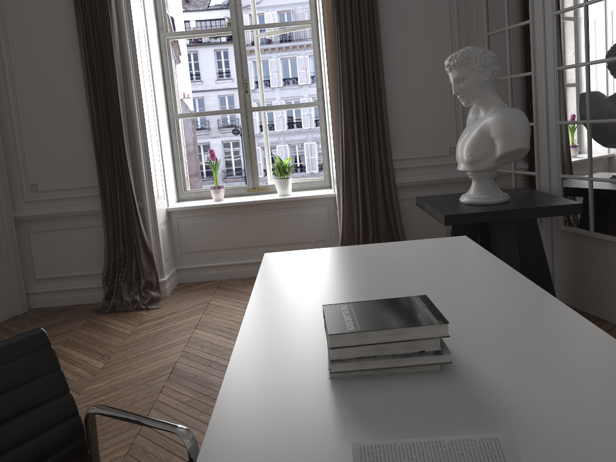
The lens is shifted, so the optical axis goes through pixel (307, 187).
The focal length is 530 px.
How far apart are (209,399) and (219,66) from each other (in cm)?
580

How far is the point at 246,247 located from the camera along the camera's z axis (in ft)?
15.5

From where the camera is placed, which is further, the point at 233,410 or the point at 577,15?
the point at 577,15

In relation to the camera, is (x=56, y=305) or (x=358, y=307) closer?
(x=358, y=307)

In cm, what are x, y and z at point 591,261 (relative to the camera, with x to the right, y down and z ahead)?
(170, 44, 319)

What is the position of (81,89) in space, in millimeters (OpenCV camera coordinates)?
(-1795, -776, 4213)

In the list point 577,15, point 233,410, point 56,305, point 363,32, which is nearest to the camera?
point 233,410

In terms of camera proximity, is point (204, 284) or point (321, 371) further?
point (204, 284)

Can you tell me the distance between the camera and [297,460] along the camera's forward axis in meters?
0.88

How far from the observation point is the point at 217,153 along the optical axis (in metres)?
7.77

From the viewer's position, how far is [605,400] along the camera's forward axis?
3.18 feet

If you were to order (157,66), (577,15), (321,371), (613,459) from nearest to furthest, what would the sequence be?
(613,459) → (321,371) → (577,15) → (157,66)

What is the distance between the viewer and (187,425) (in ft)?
7.89

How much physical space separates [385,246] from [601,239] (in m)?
1.60

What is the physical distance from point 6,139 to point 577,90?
13.6ft

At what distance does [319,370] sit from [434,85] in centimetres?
341

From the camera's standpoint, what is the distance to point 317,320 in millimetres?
1493

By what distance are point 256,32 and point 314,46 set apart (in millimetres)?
780

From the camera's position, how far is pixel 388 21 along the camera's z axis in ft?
13.7

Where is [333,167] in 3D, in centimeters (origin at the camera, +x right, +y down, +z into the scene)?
(22, -17, 450)

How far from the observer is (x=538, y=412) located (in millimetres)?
953

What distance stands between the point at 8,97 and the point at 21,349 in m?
3.78

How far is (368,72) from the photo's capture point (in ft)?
13.3
